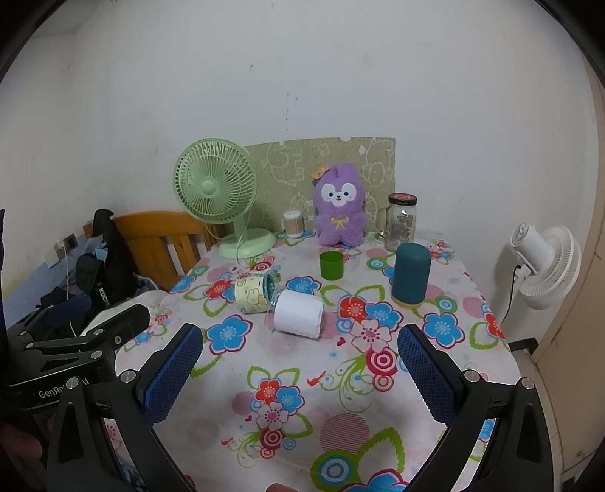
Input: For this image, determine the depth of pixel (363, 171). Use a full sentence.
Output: Seen from the camera, pixel (363, 171) lies at a depth of 60.8 cm.
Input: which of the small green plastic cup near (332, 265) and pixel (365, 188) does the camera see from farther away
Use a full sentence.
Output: Between the small green plastic cup near (332, 265) and pixel (365, 188), the more distant from the lens is pixel (365, 188).
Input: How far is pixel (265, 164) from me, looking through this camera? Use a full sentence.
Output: Pixel (265, 164) lies at roughly 65.0 cm from the camera.
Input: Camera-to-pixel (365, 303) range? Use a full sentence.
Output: Seen from the camera, pixel (365, 303) lies at a depth of 40.6 cm.
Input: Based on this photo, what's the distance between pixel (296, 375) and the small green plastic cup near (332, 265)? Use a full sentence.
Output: Pixel (296, 375) and the small green plastic cup near (332, 265) sit about 23.9 cm from each other.
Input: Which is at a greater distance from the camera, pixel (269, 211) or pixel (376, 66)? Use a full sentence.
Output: From the camera's viewpoint, the farther of pixel (269, 211) and pixel (376, 66) is pixel (269, 211).
